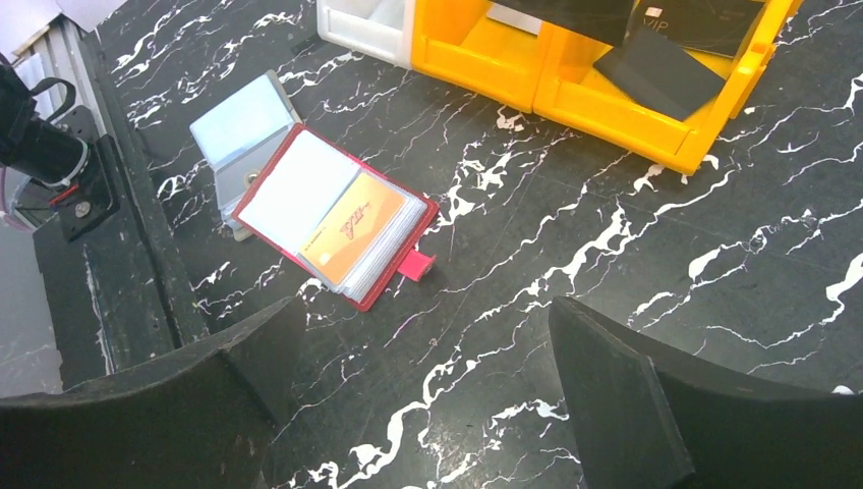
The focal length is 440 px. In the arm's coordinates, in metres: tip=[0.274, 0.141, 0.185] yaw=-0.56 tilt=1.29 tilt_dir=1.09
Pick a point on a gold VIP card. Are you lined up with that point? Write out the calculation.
Gold VIP card: pixel (369, 203)
Going straight down, the gripper lands at: (498, 372)
Error right in the picture ≈ -0.090 m
Error up in the picture ≈ 0.135 m
Picture right, in the arm's axes = (cos(yaw), sin(yaw)) = (cos(-0.56), sin(-0.56)) = (0.847, -0.531)
Picture up, in the arm's axes = (-sin(yaw), cos(yaw)) = (0.531, 0.847)
Move = error right × picture right + error up × picture up = -0.090 × (0.847, -0.531) + 0.135 × (0.531, 0.847) = (-0.005, 0.162) m
Target = tip + move = (0.274, 0.141) + (-0.005, 0.162) = (0.269, 0.303) m
Distance to move = √((-0.005)² + 0.162²) = 0.162 m
Lined up (within 0.02 m)? 0.162 ≥ 0.02, so no
